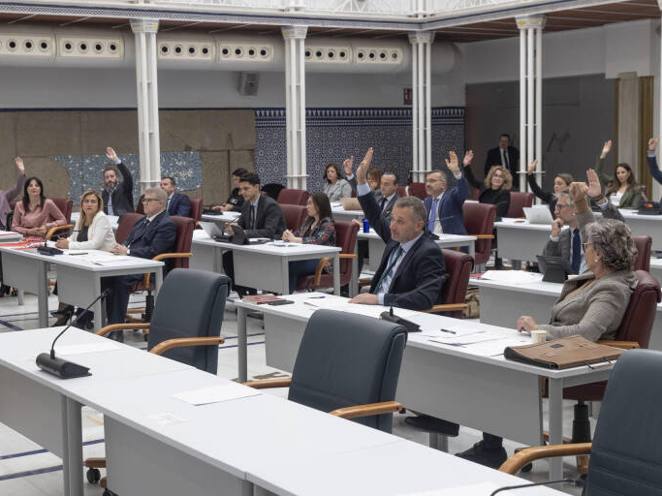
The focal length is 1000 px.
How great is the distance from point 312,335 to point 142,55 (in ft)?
33.8

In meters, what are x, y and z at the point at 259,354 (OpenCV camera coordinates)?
(-0.58, 0.85, 8.04)

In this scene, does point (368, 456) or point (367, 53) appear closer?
point (368, 456)

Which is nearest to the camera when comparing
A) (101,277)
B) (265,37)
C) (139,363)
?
(139,363)

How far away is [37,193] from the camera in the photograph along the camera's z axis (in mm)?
11139

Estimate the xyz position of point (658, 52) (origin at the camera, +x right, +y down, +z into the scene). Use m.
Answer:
(5.02, -2.99, 15.42)

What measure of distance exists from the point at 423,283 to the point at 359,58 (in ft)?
35.7

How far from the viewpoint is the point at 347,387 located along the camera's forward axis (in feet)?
12.5

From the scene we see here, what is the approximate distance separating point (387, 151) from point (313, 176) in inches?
68.2

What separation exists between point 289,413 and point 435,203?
259 inches

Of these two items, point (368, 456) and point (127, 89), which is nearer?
point (368, 456)

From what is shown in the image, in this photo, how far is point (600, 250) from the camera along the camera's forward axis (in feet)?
15.4

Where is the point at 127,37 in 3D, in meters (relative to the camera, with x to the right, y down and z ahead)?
(-2.89, -3.00, 14.23)

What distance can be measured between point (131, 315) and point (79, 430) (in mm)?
5701

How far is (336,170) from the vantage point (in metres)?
14.2

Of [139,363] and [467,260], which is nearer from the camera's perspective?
[139,363]

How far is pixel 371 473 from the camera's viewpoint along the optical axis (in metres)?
2.78

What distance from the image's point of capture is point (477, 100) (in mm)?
19201

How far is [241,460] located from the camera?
114 inches

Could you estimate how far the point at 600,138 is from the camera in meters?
17.0

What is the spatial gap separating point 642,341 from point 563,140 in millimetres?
13544

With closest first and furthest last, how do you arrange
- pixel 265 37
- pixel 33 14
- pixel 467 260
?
1. pixel 467 260
2. pixel 33 14
3. pixel 265 37

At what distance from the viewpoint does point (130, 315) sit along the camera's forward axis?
31.4 feet
